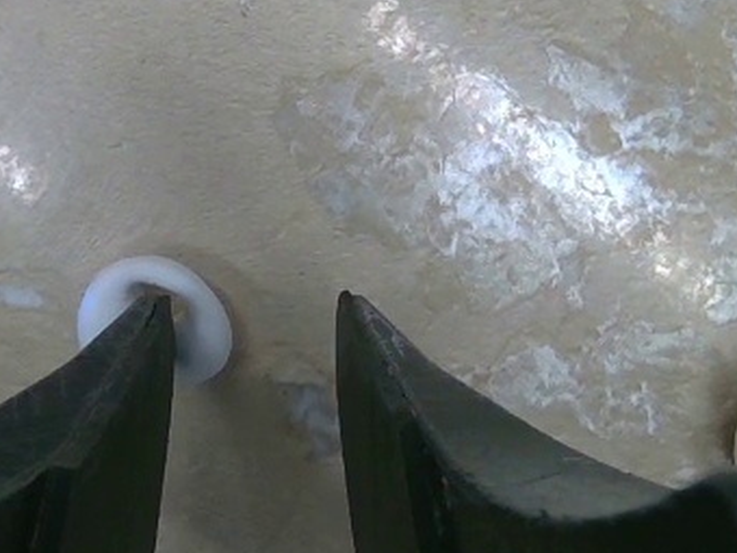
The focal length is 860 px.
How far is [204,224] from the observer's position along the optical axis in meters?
0.157

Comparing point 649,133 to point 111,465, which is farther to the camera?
point 649,133

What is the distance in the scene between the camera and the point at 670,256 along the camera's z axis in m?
0.164

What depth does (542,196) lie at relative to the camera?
0.161 meters

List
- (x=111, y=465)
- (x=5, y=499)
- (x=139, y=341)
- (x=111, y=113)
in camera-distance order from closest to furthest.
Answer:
(x=5, y=499) < (x=111, y=465) < (x=139, y=341) < (x=111, y=113)

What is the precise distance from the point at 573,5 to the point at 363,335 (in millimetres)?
75

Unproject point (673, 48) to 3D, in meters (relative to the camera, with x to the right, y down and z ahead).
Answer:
(0.054, -0.041, 0.157)

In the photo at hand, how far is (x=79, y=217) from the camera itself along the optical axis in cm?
15.5

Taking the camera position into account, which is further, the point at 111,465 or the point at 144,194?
the point at 144,194

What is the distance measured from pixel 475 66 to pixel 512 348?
53mm

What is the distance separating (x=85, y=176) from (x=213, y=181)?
0.95 inches

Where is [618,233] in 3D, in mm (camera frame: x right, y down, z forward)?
(45, -8, 163)

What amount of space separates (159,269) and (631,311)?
88mm

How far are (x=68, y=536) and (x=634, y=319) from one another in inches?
4.82

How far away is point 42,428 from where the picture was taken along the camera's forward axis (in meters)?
0.084

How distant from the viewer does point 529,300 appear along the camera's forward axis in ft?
0.539

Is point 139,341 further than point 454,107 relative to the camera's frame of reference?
No

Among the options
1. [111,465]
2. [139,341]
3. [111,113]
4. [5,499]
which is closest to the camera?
[5,499]

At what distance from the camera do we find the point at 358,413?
0.373 ft

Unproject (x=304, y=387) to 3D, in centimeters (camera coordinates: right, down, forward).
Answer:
(-1.2, 2.1, 16.5)

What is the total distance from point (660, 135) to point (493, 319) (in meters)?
0.045

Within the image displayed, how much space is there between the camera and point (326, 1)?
15.1 centimetres

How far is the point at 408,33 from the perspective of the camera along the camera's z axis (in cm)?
15.3
